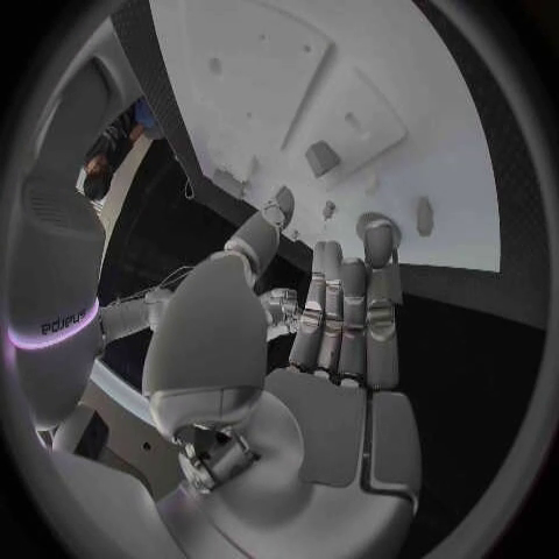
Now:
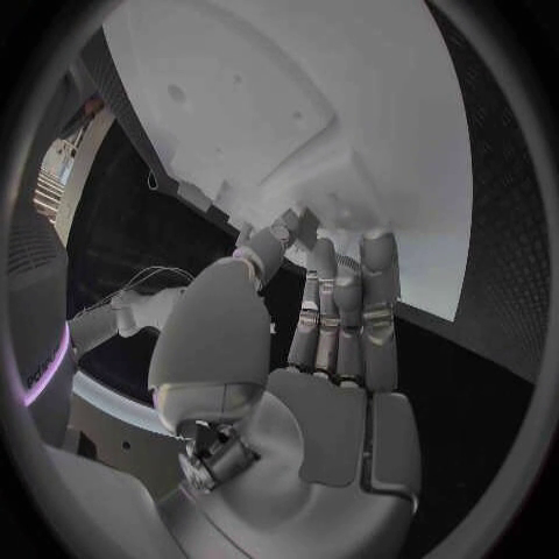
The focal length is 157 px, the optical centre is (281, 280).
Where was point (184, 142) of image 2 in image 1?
[218, 120]
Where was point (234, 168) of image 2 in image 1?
[262, 132]
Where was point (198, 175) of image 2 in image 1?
[231, 156]
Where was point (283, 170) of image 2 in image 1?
[304, 119]
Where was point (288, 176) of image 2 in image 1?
[309, 124]
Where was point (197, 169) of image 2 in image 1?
[229, 148]
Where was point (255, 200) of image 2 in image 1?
[283, 171]
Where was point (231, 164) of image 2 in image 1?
[259, 129]
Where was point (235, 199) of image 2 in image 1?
[265, 180]
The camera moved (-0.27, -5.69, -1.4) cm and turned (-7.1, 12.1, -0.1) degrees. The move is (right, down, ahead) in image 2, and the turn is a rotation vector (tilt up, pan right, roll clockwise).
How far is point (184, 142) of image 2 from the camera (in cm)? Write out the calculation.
Same point in image 1: (218, 120)
Lens distortion: too large to triangulate
Depth ≈ 11.6 cm
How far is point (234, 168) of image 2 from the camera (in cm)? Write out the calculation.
Same point in image 1: (262, 132)
Lens distortion: too large to triangulate
Depth ≈ 12.6 cm
